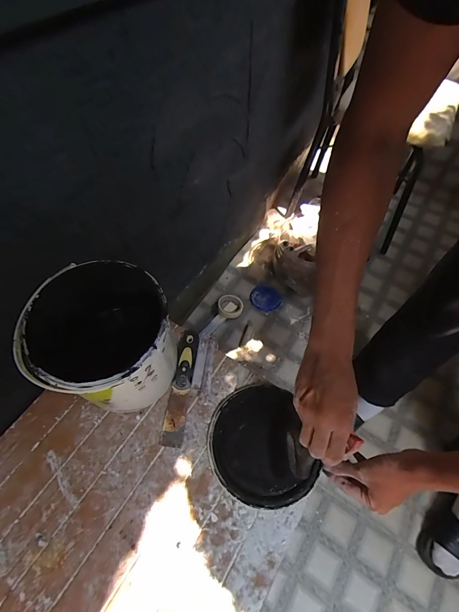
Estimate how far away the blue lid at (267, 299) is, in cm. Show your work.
Edges: (249, 299), (282, 299)
True span parallel to the image plane ≈ 12.4 cm
Span in pixels = 282 - 249 = 33 px
Focal length ≈ 310 px
Distance = focal length × true span / span in pixels = 310 × 12.4 / 33 = 116.5 cm
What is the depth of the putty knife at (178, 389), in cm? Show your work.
Edges: (191, 330), (170, 447)
True span parallel to the image plane ≈ 20.2 cm
Span in pixels = √((191 - 170)² + (447 - 330)²) = 119 px
Distance = focal length × true span / span in pixels = 310 × 20.2 / 119 = 52.6 cm
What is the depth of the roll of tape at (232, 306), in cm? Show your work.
Edges: (217, 306), (243, 306)
True span parallel to the image plane ≈ 9.6 cm
Span in pixels = 243 - 217 = 26 px
Distance = focal length × true span / span in pixels = 310 × 9.6 / 26 = 114.5 cm
